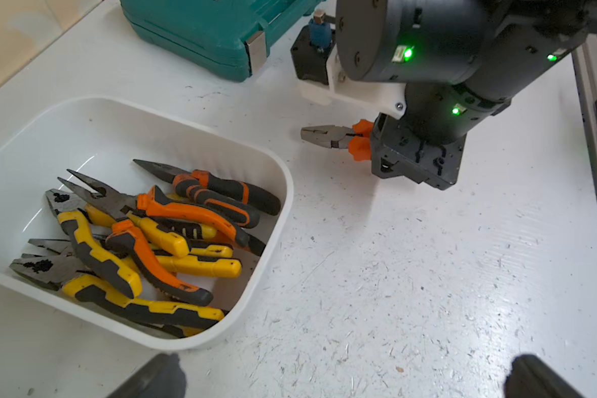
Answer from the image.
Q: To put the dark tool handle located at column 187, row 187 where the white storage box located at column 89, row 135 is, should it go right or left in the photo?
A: Left
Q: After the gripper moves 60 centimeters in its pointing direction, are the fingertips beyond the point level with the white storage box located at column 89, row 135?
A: Yes
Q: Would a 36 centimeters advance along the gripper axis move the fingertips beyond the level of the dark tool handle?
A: Yes
